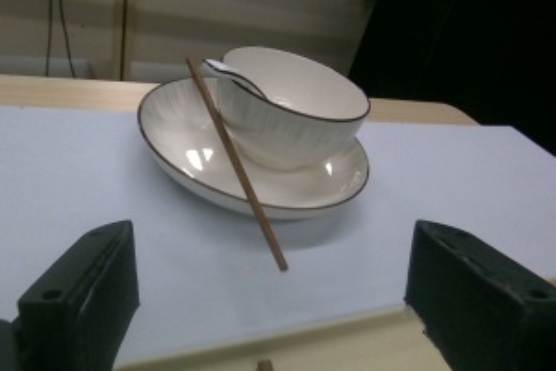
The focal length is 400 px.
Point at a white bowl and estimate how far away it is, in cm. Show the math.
Location: (291, 128)
Edge pixels: (218, 89), (355, 135)
Apparent size = sqrt((355 - 218)**2 + (135 - 89)**2) = 145 px
Real size ~ 9.9 cm
Distance = focal length * real size / apparent size = 400 * 9.9 / 145 = 27.3 cm
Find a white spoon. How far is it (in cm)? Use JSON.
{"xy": [223, 71], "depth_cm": 23.6}
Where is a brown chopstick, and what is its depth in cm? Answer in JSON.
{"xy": [256, 206], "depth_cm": 23.3}
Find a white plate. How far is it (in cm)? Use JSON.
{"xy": [301, 193], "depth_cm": 30.5}
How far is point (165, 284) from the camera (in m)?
0.220
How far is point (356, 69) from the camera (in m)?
1.349
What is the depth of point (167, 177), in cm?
29.0
